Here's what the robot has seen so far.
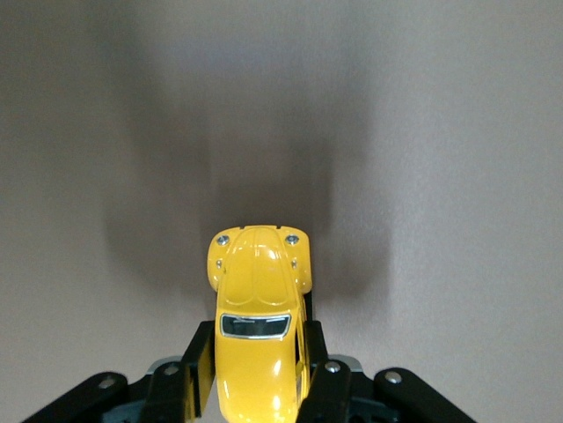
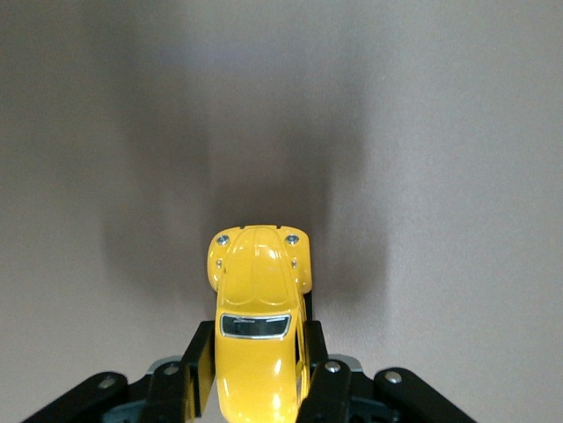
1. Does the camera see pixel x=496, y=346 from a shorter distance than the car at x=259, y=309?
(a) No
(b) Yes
(a) No
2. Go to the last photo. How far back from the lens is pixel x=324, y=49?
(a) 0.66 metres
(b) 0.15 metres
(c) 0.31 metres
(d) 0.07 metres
(b) 0.15 metres
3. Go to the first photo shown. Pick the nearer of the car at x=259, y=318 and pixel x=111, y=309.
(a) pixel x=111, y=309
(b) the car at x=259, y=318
(b) the car at x=259, y=318
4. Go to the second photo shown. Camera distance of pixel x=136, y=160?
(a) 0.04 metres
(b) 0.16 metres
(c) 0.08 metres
(b) 0.16 metres
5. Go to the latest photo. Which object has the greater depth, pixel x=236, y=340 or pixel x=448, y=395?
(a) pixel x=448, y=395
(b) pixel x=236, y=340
(a) pixel x=448, y=395
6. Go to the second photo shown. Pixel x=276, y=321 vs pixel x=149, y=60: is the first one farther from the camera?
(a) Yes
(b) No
(b) No
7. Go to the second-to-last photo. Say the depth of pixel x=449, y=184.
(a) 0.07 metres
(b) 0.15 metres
(b) 0.15 metres
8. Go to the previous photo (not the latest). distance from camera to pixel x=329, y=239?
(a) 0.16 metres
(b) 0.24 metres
(a) 0.16 metres
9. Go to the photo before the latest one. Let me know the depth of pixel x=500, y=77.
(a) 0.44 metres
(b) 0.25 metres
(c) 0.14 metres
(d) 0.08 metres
(c) 0.14 metres
